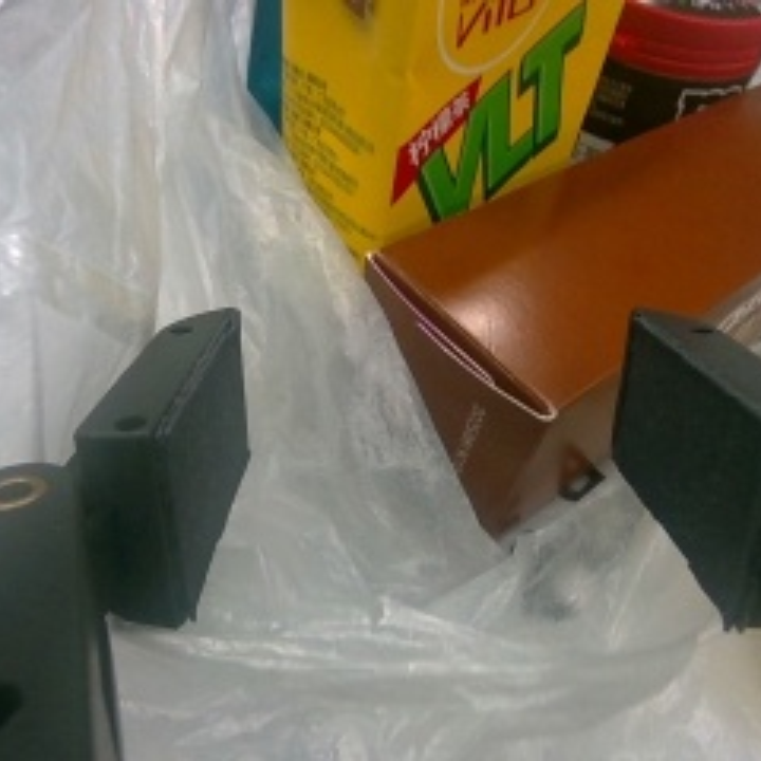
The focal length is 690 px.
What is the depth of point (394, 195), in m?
0.143
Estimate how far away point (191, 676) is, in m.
0.115
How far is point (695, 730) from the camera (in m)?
0.129
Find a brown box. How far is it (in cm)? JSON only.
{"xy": [670, 226], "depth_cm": 14.9}
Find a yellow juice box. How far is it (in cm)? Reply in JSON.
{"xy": [435, 87], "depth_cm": 13.2}
